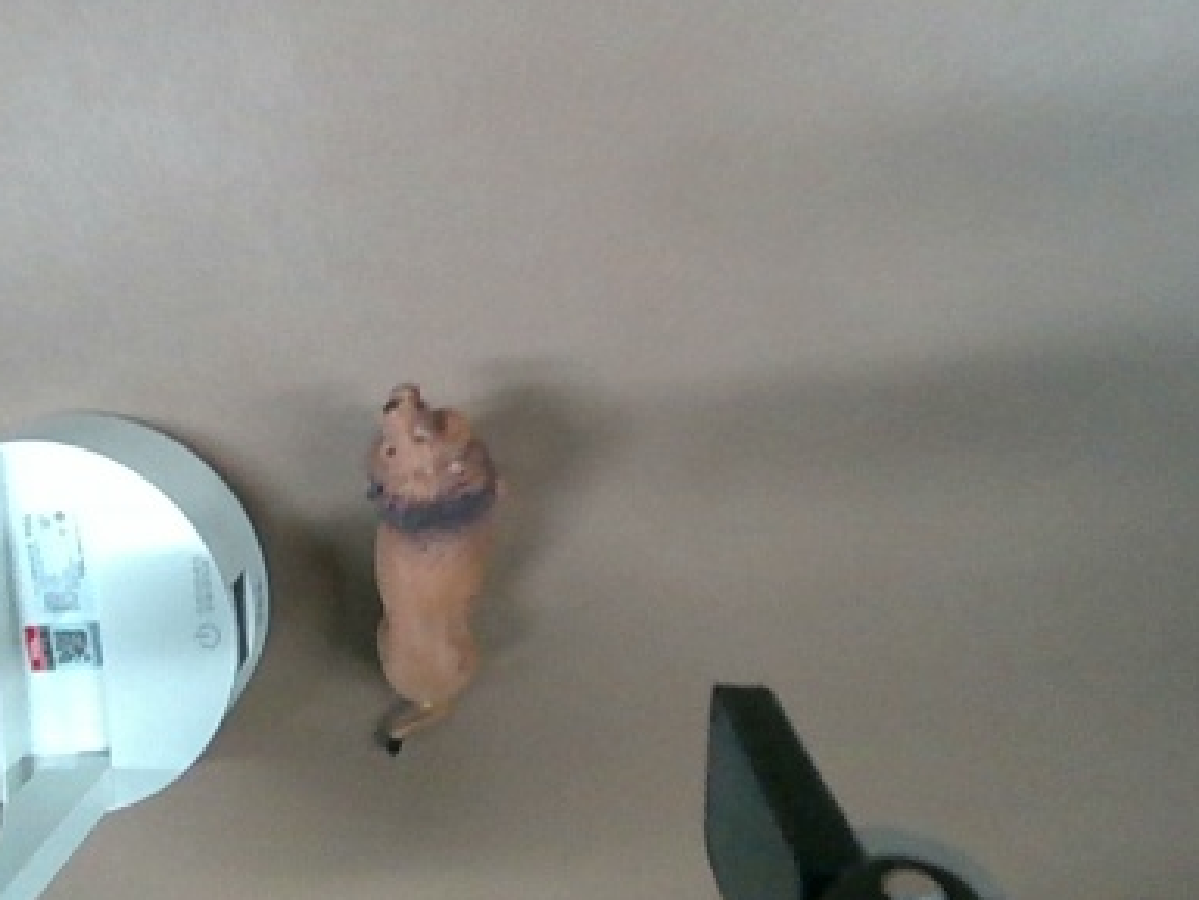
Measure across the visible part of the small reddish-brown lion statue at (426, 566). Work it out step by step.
Real span ≈ 3.1 cm
Endpoints: (375, 566), (487, 566)
Span in pixels = 487 - 375 = 112 px
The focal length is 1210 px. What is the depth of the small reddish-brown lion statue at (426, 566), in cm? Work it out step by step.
Distance from the camera = focal length × real span / span in pixels = 1210 × 3.1 / 112 = 33.5 cm
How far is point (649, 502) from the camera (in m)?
0.365
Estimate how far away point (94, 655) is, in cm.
35.8
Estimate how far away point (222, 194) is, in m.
0.370
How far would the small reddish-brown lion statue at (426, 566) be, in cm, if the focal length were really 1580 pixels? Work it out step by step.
Distance from the camera = focal length × real span / span in pixels = 1580 × 3.1 / 112 = 43.7 cm
